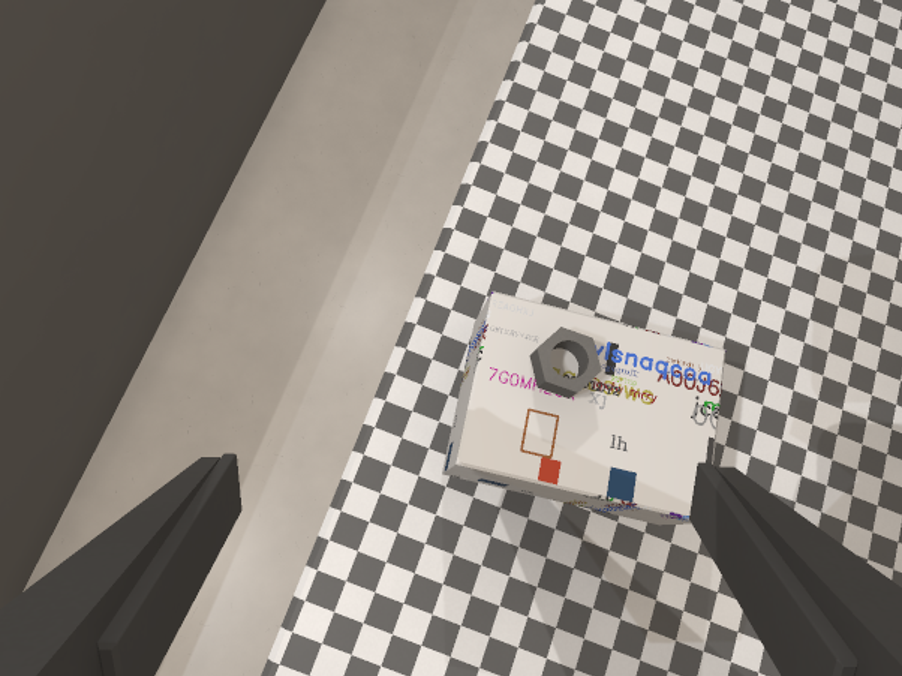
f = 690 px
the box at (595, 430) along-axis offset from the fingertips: 7.7 cm
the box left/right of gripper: Right
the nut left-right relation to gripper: Right
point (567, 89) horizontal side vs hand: Right
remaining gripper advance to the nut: 8.5 cm
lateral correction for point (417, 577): Left
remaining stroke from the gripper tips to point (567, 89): 17.8 cm
